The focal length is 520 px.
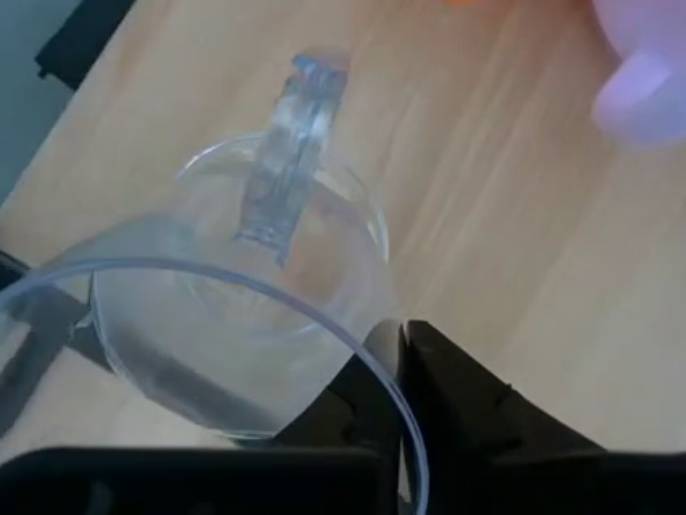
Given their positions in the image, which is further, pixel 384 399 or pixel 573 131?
pixel 573 131

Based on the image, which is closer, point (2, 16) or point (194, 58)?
point (194, 58)

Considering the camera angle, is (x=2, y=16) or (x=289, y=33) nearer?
(x=289, y=33)

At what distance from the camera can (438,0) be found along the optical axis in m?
0.18

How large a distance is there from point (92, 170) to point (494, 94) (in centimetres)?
13.6

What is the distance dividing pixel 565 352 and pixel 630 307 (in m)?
0.05

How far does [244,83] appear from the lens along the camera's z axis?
6.77 inches

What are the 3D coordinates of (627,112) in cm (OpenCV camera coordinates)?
(8.0, -4.1, 14.4)

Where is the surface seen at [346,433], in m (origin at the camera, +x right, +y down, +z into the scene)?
(0.000, 0.021, 0.062)

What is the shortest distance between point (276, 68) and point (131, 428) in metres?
0.25

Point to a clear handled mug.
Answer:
(221, 283)

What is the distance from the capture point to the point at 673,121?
0.14 meters

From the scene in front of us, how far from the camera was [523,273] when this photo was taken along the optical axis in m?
0.18

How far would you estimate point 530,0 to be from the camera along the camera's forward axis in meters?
0.18

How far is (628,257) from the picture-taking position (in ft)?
0.60

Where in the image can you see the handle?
(294,138)

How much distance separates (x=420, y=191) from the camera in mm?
177

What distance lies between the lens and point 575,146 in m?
0.18

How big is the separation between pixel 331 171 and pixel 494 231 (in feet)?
0.20
